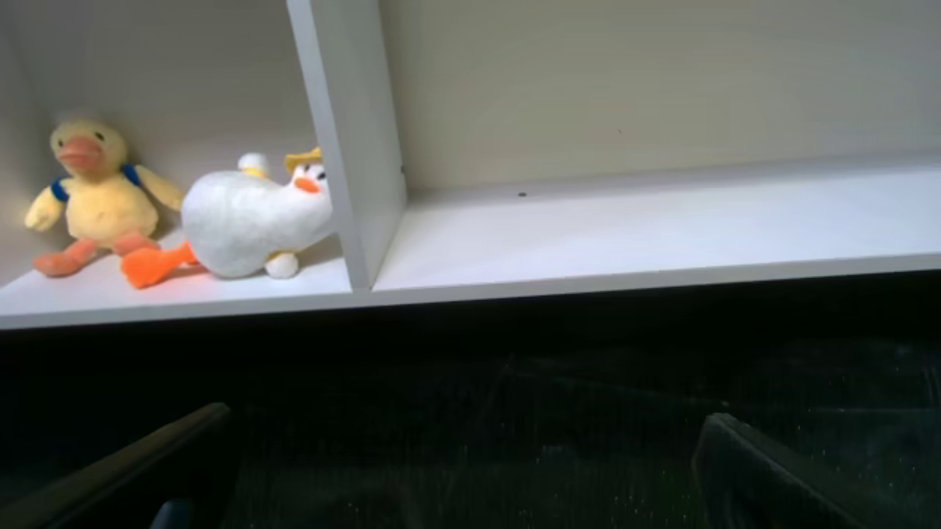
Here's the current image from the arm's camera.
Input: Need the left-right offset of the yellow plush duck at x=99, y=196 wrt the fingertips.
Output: 316 millimetres left
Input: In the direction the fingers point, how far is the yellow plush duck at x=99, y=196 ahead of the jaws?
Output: approx. 303 millimetres
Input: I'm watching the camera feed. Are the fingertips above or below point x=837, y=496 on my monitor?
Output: above
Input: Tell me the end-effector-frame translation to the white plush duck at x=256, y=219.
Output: 149 millimetres left, 52 millimetres down, 230 millimetres forward
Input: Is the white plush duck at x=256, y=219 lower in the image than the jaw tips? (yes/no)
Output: no
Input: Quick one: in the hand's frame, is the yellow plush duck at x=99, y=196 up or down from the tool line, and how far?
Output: 62 millimetres down
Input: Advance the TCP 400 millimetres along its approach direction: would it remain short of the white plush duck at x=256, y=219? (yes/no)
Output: no
